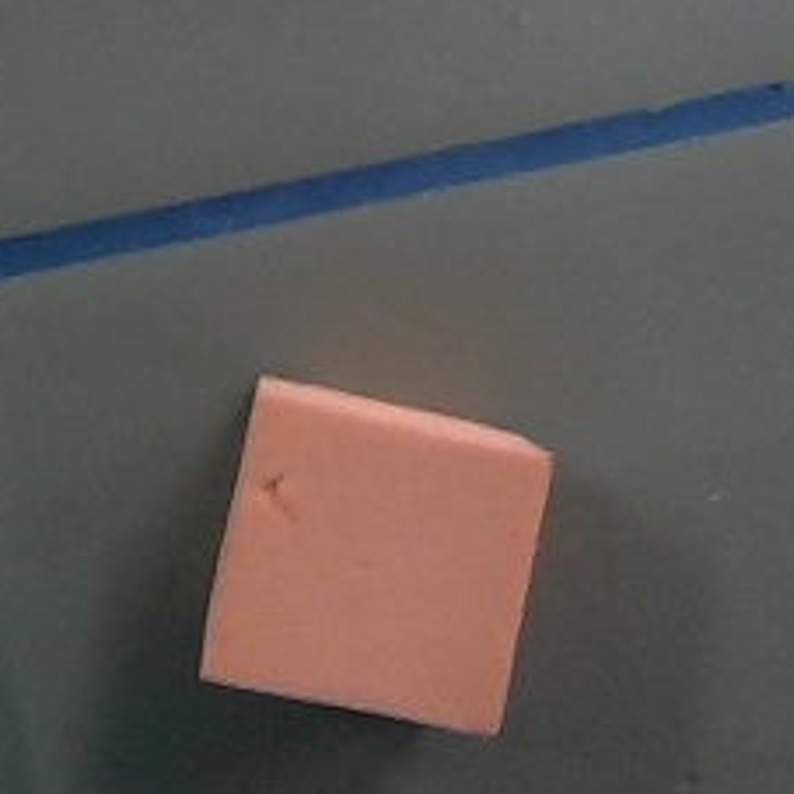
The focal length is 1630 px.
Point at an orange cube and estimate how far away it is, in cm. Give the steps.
Location: (386, 522)
Edges: (229, 527), (527, 587)
Size in the image = sqrt((527 - 229)^2 + (587 - 527)^2) = 304 px
True size: about 6.3 cm
Depth = focal length * true size / size in the image = 1630 * 6.3 / 304 = 33.8 cm
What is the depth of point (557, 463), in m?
0.396
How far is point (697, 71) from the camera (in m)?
0.401
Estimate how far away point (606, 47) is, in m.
0.400
